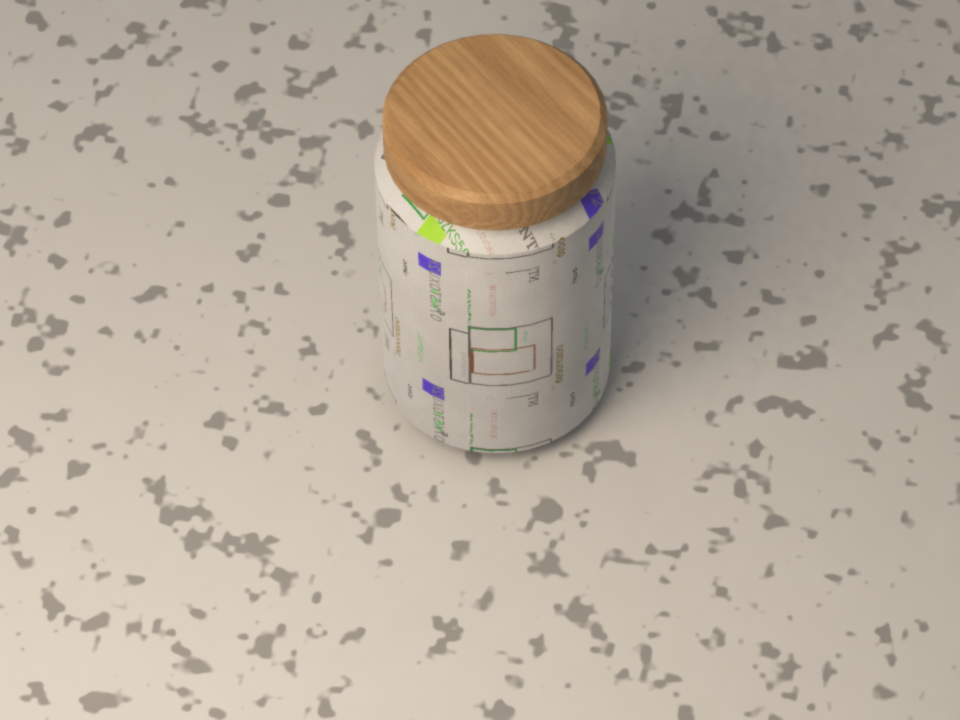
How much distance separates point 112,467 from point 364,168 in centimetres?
13.4

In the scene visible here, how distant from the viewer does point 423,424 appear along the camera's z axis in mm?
1071

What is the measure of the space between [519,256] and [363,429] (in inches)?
4.19

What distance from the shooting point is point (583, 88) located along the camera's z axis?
1006 mm

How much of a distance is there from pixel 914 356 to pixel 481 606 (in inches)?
6.12

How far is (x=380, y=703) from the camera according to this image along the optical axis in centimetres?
102.4

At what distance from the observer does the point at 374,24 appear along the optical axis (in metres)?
1.179

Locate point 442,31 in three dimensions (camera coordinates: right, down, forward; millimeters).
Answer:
(-12, -104, 1177)

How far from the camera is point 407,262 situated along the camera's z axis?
1016 mm

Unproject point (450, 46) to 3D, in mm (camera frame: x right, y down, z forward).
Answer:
(-8, -86, 1015)

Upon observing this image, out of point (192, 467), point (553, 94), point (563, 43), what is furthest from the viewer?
point (563, 43)

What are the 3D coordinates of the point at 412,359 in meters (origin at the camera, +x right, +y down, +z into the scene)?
(-0.019, 0.000, 1.050)

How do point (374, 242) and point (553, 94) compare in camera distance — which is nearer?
point (553, 94)

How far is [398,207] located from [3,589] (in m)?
0.161

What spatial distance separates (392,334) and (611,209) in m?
0.078

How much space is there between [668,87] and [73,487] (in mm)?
234

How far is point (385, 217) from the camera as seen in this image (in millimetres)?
1014

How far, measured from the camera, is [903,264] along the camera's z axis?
3.666ft

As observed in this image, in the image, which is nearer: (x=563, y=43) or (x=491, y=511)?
(x=491, y=511)

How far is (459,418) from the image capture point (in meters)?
1.058

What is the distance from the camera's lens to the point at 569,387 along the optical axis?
105.6 cm

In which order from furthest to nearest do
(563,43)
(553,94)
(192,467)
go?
(563,43) → (192,467) → (553,94)
